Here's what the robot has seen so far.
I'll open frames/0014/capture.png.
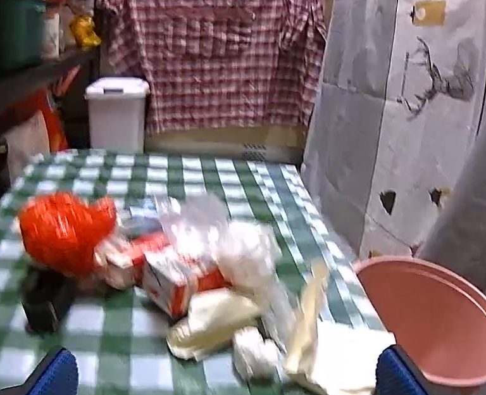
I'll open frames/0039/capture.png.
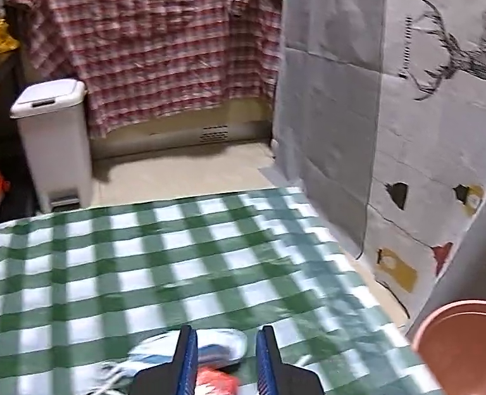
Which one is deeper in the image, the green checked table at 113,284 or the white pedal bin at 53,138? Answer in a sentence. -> Between the white pedal bin at 53,138 and the green checked table at 113,284, the more distant from the lens is the white pedal bin.
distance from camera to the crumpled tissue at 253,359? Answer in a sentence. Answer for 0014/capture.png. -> From the lens, the crumpled tissue at 253,359 is about 11 inches away.
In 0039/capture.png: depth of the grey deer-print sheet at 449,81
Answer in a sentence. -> Looking through the camera, the grey deer-print sheet at 449,81 is about 23 inches away.
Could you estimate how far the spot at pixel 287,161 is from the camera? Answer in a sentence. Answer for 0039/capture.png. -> Relative to the camera, the spot at pixel 287,161 sits at a depth of 49 inches.
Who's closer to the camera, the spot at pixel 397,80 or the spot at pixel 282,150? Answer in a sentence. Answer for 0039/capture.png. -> Between the spot at pixel 397,80 and the spot at pixel 282,150, the one more in the foreground is the spot at pixel 397,80.
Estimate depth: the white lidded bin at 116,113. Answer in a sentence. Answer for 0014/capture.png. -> The white lidded bin at 116,113 is at a depth of 46 inches.
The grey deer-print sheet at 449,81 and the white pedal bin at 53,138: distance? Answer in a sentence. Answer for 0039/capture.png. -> A string stretched from the grey deer-print sheet at 449,81 to the white pedal bin at 53,138 would measure 36 inches.
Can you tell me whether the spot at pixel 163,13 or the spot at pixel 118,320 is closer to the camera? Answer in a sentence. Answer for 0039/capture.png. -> In the depth comparison of the spot at pixel 163,13 and the spot at pixel 118,320, the closer one is the spot at pixel 118,320.
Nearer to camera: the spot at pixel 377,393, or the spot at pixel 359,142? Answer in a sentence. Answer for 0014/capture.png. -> Comparing how far the spot at pixel 377,393 and the spot at pixel 359,142 are from the camera, the nearer is the spot at pixel 377,393.
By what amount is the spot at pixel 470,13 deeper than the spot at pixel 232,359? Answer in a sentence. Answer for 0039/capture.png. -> Relative to the camera, the spot at pixel 470,13 is deeper than the spot at pixel 232,359 by 7 inches.
